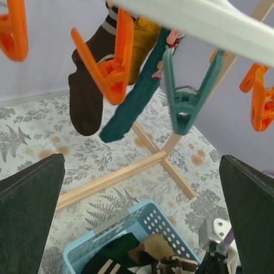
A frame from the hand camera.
How long is a straight line from the fingertips to the teal sock at (132, 104)?
=> 37.0 cm
